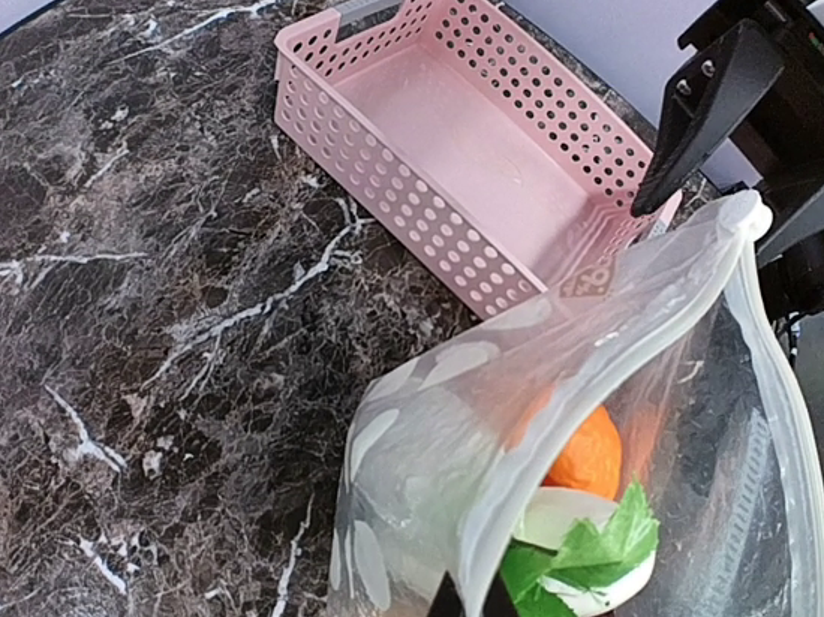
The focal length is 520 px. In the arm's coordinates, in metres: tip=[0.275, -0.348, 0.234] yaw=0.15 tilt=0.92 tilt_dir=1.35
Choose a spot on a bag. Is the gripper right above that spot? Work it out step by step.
Bag: at (658, 334)
Where the gripper would land: (311, 545)
Gap right in the picture ≈ 0.033 m
Gap up in the picture ≈ 0.051 m
Picture right, in the arm's axes = (cos(yaw), sin(yaw)) = (cos(0.15), sin(0.15)) = (0.989, 0.149)
Picture up, in the arm's axes = (-sin(yaw), cos(yaw)) = (-0.149, 0.989)
Move = gap right × picture right + gap up × picture up = 0.033 × (0.989, 0.149) + 0.051 × (-0.149, 0.989) = (0.025, 0.055) m
New position = tip + move = (0.275, -0.348) + (0.025, 0.055) = (0.300, -0.293) m
Distance to move = √(0.025² + 0.055²) = 0.060 m
Lined up (within 0.02 m)? 0.060 ≥ 0.02, so no
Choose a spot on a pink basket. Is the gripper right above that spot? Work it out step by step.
Pink basket: at (468, 140)
Where the gripper would land: (311, 545)
Gap right in the picture ≈ 0.100 m
Gap up in the picture ≈ 0.330 m
Picture right, in the arm's axes = (cos(yaw), sin(yaw)) = (cos(0.15), sin(0.15)) = (0.989, 0.149)
Picture up, in the arm's axes = (-sin(yaw), cos(yaw)) = (-0.149, 0.989)
Move = gap right × picture right + gap up × picture up = 0.100 × (0.989, 0.149) + 0.330 × (-0.149, 0.989) = (0.050, 0.341) m
New position = tip + move = (0.275, -0.348) + (0.050, 0.341) = (0.325, -0.007) m
Distance to move = √(0.050² + 0.341²) = 0.345 m
Lined up (within 0.02 m)? 0.345 ≥ 0.02, so no
